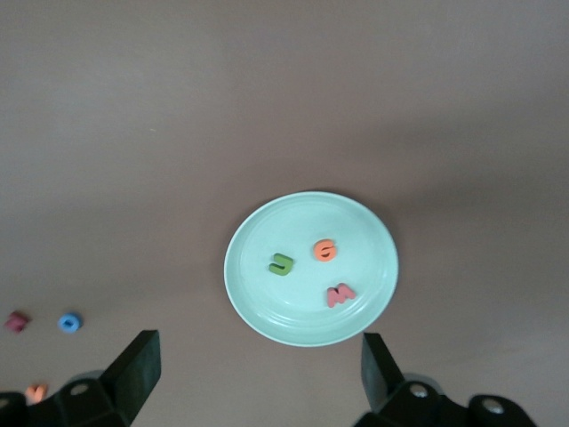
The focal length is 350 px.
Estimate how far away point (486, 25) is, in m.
0.330
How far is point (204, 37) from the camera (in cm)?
33.8
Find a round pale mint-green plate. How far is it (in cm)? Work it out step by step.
Location: (285, 307)
Edge pixels: (224, 269), (397, 269)
Size in the image = 397 - 224 = 173 px
Actual size ≈ 19.7 cm
Distance from the camera = focal length * actual size / size in the image = 350 * 19.7 / 173 = 39.9 cm
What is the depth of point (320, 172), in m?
0.379
